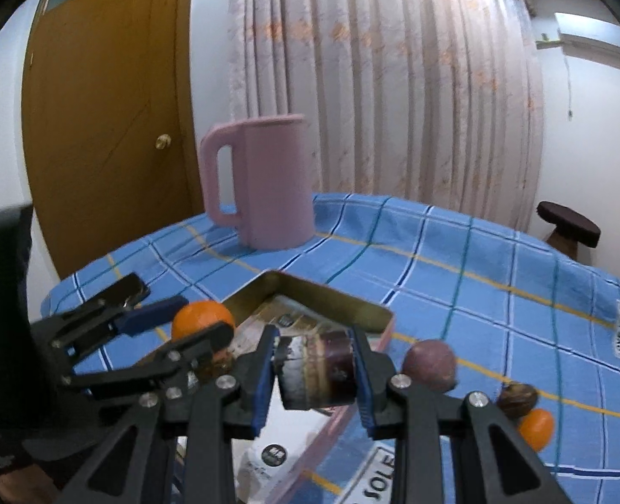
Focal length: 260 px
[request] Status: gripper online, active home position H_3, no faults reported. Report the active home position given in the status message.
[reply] H_3
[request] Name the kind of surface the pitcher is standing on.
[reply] A cloth-covered table or bed
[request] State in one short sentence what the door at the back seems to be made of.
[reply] The door seems to be made of wood.
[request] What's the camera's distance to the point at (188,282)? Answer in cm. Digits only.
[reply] 34.5
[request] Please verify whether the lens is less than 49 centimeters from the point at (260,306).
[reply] Yes
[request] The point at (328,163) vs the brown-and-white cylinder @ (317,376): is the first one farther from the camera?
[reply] Yes
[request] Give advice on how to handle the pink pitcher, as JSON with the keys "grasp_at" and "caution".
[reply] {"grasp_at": "the handle on its side", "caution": "keep it upright in case it holds liquid"}
